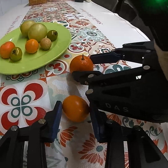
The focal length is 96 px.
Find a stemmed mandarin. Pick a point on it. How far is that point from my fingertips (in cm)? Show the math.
Where the fingertips would meet: at (75, 104), depth ~ 13.1 cm
Stemmed mandarin: at (81, 65), depth ~ 14.7 cm
Forward = object depth - fingertip depth = 14.7 - 13.1 = 1.6 cm
Right of the fingertips ~ 1.0 cm
Down from the fingertips ~ -5.7 cm
Total distance = sqrt(forward**2 + right**2 + down**2) = sqrt(1.6**2 + 1.0**2 + (-5.7)**2) = 6.0 cm
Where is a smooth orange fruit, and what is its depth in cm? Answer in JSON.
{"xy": [76, 108], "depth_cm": 10.9}
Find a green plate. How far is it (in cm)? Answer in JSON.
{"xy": [33, 65], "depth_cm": 15.6}
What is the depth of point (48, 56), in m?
0.17
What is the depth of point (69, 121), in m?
0.13
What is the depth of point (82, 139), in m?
0.11
